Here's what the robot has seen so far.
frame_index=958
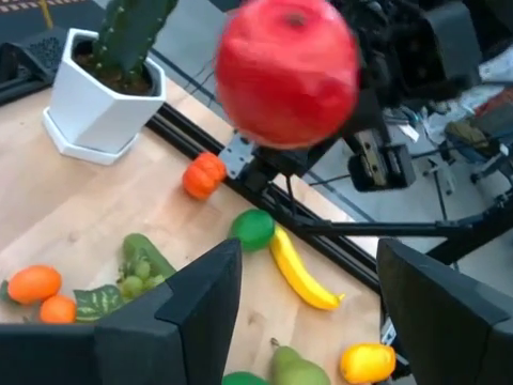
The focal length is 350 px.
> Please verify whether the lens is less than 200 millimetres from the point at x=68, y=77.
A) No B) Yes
A)
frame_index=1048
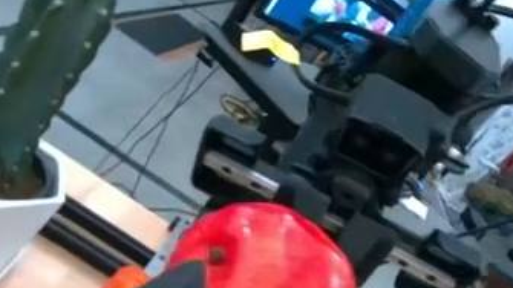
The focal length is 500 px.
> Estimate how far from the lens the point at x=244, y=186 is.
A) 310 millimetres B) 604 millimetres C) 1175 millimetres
A)
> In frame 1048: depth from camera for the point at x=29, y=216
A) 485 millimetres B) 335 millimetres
A)
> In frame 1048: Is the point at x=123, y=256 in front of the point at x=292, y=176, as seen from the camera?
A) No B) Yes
A)
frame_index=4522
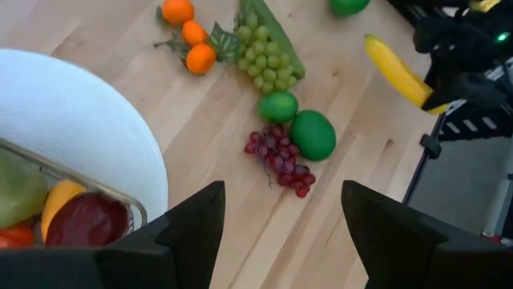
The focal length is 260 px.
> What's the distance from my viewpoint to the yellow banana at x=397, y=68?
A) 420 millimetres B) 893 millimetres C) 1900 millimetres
A)
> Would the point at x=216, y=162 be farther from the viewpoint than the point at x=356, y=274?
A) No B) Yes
A)
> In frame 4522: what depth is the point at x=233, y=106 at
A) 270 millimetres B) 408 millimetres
B)
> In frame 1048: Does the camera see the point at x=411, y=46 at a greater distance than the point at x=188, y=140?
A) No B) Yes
A)
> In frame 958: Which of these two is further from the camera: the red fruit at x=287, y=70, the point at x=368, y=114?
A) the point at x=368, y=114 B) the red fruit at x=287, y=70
A)
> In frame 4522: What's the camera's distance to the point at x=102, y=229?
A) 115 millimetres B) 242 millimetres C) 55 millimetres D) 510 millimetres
B)
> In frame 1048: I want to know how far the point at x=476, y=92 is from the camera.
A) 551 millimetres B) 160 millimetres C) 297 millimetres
C)
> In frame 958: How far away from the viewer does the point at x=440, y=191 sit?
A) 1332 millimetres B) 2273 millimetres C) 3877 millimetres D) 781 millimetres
C)
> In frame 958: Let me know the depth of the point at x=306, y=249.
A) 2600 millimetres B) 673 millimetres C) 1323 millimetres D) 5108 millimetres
B)
